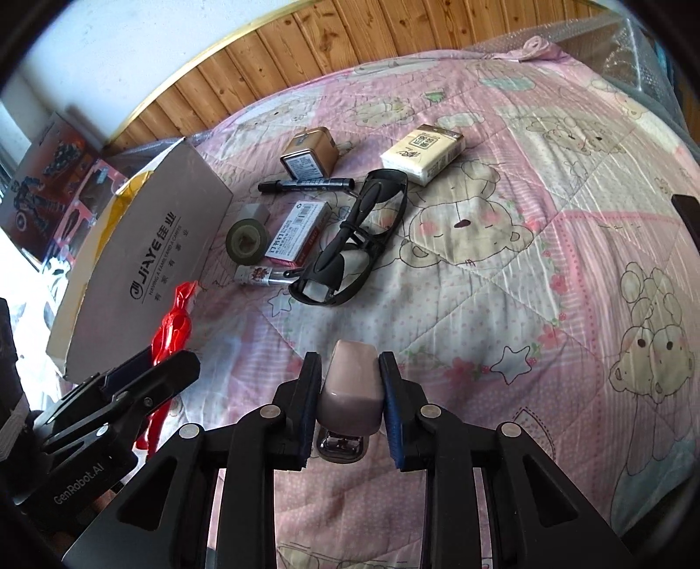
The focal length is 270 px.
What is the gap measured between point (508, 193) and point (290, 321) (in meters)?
0.222

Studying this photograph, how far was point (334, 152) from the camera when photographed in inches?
11.53

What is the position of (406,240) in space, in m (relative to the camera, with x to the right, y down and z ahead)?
(0.049, -0.040, 0.213)

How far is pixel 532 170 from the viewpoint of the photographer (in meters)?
0.203

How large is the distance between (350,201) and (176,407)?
27.3cm

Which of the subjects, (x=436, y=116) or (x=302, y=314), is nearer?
(x=302, y=314)

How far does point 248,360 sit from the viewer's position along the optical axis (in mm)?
210

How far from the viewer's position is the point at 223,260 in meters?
0.288

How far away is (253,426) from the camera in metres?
0.070

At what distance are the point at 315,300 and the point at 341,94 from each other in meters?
0.450

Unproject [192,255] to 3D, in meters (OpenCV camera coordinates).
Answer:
(-0.181, -0.041, 0.280)

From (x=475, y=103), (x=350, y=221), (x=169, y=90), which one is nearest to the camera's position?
(x=350, y=221)

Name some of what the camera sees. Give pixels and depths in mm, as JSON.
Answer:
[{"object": "pink stapler", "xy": [350, 389], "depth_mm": 93}, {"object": "pink bear-print quilt", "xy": [547, 245], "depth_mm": 166}, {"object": "small brown box", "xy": [311, 151], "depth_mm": 259}]

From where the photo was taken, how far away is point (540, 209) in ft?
0.595

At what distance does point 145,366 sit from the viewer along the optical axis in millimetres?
138

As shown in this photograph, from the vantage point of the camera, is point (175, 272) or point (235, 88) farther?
point (235, 88)

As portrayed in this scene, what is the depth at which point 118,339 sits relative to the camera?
0.583 feet

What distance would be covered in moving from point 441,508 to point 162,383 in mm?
126
